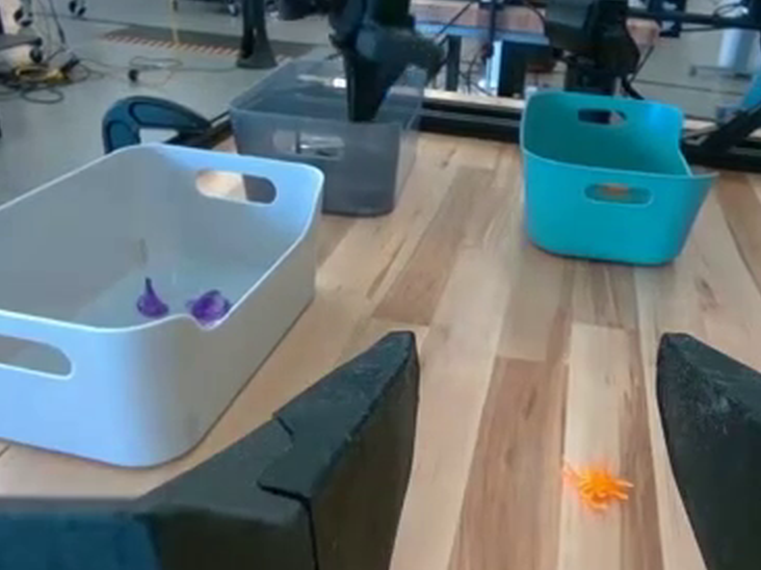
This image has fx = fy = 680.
Which of the orange spider and the teal bin near (614, 190) is the closer one to the gripper's fingertips?
(A) the teal bin (B) the orange spider
-> B
is the white bin near (69, 377) sitting to the left of the fingers?
(A) Yes (B) No
-> A
As the frame is displayed, does the white bin near (69, 377) sit down or up from the orange spider?
(A) up (B) down
-> A
Relative to the camera, is the white bin near (69, 377) closer or farther than the teal bin near (614, 190)?
(A) farther (B) closer
-> B
